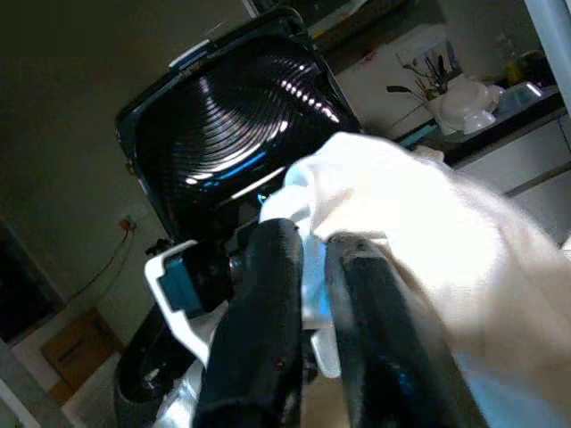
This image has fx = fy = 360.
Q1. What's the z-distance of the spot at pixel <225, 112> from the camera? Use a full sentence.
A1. Along the camera's viewing axis, the spot at pixel <225, 112> is 834 millimeters out.

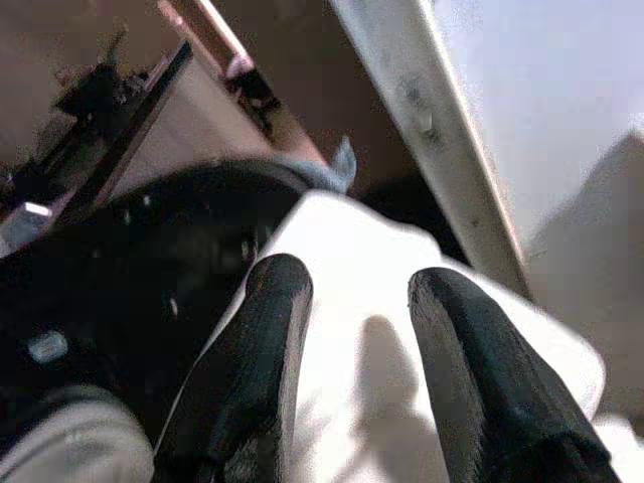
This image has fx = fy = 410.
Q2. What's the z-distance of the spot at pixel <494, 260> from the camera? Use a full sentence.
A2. Along the camera's viewing axis, the spot at pixel <494, 260> is 384 millimeters out.

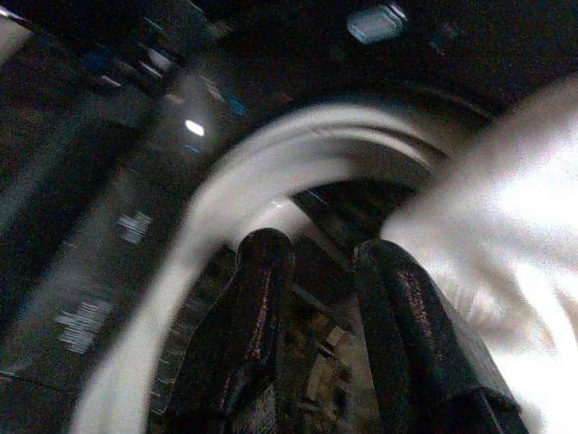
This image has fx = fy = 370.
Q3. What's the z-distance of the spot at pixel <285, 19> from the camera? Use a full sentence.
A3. Along the camera's viewing axis, the spot at pixel <285, 19> is 304 millimeters out.

